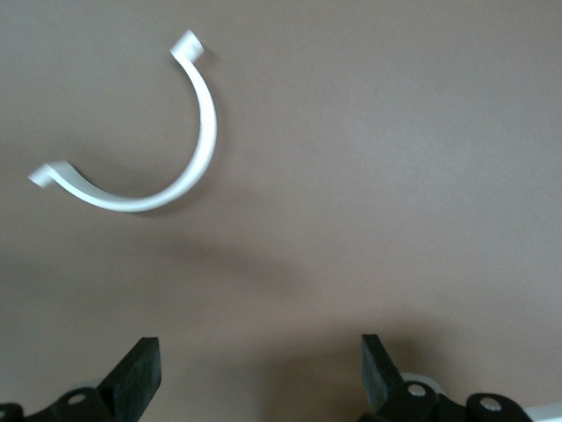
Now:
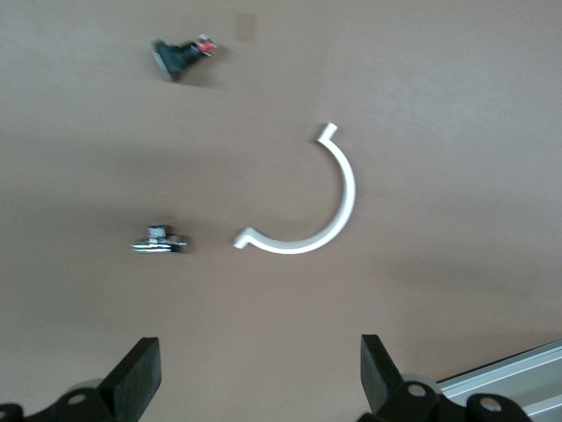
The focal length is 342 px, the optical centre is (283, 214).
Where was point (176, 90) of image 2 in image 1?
out of view
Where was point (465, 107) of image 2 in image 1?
[380, 61]
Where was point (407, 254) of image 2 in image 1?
[279, 247]
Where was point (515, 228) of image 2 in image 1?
[427, 241]
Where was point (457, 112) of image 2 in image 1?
[369, 66]
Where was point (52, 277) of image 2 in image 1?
out of view
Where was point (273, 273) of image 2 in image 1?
[93, 236]
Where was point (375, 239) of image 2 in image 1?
[238, 217]
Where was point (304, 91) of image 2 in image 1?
out of view
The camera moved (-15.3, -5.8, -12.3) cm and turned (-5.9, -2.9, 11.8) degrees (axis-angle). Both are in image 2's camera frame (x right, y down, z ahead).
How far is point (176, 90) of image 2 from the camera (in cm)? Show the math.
Same point in image 1: out of view, so can't triangulate
Depth by eye ~ 40.6 cm
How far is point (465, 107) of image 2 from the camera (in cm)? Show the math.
Same point in image 1: (380, 61)
Lens distortion: small
Without the rotation = (380, 61) rotated by (5.9, 2.9, -11.8) degrees = (365, -6)
Parallax in y = -6 - 107 = -113 px
Pixels from centre = -6 - 214 = -220 px
Depth = (focal length * move down - pixels from centre * move ahead) / parallax = (342 * (-5.8) - (-220) * (-12.3)) / (-113) = (-1983.6 - 2706) / (-113) = -4689.6 / (-113) = 41.5 cm
